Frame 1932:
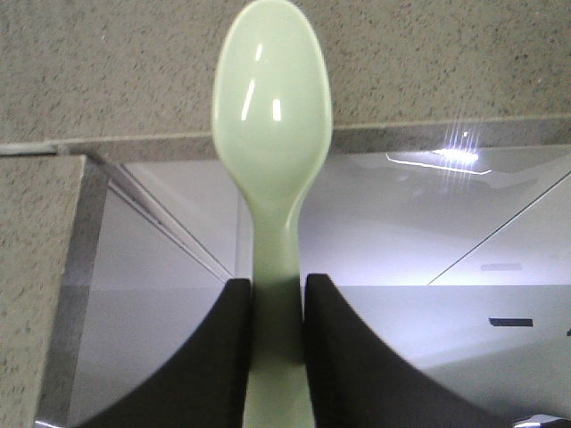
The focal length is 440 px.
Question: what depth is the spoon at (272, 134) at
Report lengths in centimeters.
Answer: around 12.3 cm

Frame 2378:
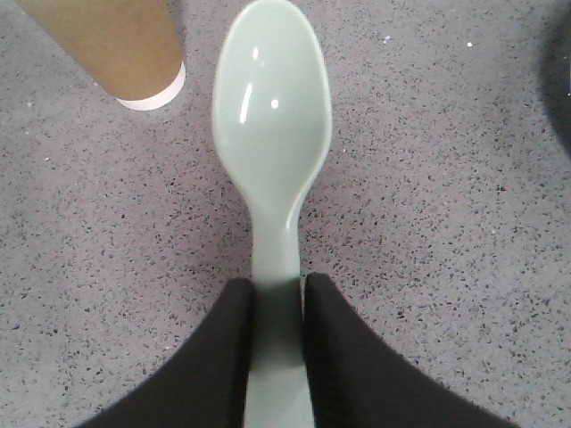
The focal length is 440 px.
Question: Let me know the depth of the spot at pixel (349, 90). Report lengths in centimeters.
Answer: around 31.7 cm

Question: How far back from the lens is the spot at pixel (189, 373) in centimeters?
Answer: around 7.3 cm

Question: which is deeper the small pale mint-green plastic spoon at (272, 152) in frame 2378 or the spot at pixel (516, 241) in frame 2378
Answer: the spot at pixel (516, 241) in frame 2378

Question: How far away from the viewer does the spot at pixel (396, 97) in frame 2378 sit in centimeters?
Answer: around 31.0 cm

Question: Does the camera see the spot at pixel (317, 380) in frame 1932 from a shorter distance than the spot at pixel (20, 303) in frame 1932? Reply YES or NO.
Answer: YES

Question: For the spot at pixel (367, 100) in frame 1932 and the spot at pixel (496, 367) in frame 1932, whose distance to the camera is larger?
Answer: the spot at pixel (496, 367) in frame 1932

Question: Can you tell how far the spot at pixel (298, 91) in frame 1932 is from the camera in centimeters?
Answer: around 12.2 cm

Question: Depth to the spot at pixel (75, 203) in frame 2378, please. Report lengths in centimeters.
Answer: around 30.9 cm

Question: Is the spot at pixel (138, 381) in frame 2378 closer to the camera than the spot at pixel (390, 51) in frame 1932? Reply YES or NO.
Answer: YES

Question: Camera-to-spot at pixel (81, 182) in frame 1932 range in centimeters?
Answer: around 31.4 cm

